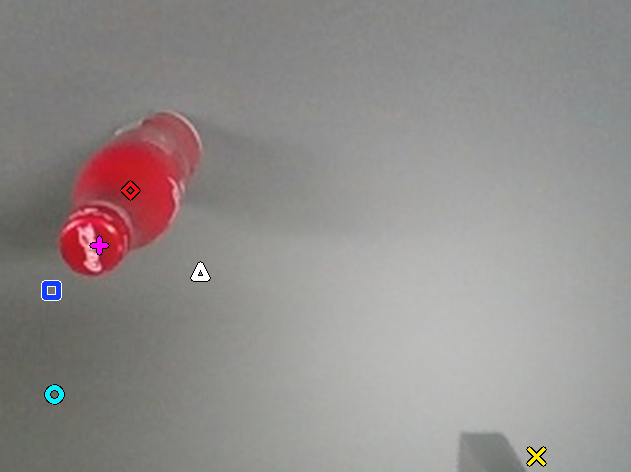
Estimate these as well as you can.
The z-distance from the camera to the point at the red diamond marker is 0.423 m.
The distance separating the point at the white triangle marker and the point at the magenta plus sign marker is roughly 0.174 m.
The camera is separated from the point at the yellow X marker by 0.612 m.
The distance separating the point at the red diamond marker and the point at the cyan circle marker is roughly 0.217 m.
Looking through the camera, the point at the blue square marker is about 0.566 m away.
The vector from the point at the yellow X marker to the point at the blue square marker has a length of 0.320 m.
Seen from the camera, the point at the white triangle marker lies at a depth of 0.567 m.
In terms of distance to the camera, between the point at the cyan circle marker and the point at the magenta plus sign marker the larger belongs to the point at the cyan circle marker.
